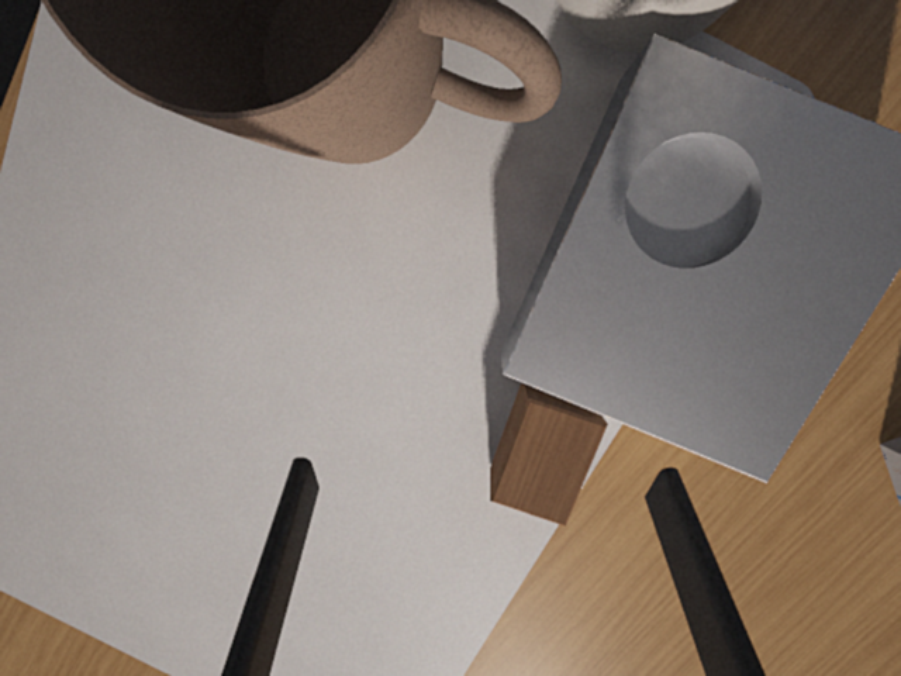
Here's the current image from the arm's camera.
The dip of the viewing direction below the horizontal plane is 78 deg.
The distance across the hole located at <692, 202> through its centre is 4.1cm.
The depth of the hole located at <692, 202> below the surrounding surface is 0.6cm.
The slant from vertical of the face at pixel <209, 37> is 6 deg.
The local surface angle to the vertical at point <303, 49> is 90 deg.
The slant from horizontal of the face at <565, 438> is 0 deg.
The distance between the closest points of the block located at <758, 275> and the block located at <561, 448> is 0.4cm.
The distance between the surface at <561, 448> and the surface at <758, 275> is 8.8cm.
